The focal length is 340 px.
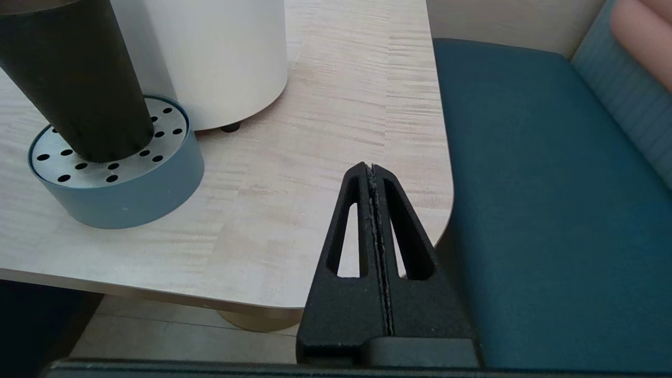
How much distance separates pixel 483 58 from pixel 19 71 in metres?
1.18

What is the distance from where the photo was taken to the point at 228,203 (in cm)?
29.4

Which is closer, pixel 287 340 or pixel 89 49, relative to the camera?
pixel 89 49

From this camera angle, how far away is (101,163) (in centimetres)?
25.8

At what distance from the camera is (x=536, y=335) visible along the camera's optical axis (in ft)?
1.63

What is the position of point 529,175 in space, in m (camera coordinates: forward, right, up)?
(0.731, 0.420, 0.035)

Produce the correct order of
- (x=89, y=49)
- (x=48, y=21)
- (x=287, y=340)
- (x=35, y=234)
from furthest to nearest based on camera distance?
1. (x=287, y=340)
2. (x=35, y=234)
3. (x=89, y=49)
4. (x=48, y=21)

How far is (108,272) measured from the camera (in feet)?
0.81

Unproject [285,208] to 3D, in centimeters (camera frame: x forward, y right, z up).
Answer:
(29.3, -4.6, -1.5)

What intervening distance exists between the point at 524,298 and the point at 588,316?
3.82 inches

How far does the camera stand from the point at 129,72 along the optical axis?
239 millimetres

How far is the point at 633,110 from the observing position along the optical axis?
899 millimetres

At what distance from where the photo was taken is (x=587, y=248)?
60.7 centimetres

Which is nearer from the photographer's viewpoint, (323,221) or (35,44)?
(35,44)

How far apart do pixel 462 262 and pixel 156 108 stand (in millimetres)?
526

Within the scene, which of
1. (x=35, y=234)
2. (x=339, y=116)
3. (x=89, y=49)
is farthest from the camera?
(x=339, y=116)

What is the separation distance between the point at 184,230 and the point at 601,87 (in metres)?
1.24

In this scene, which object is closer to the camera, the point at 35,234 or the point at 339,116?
the point at 35,234

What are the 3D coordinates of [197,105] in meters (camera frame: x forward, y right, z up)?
(0.317, -0.134, 0.081)

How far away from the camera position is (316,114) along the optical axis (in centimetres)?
38.6

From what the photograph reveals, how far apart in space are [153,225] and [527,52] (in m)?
1.27

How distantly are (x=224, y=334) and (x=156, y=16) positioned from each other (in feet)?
3.07

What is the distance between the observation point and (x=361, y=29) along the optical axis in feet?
1.79
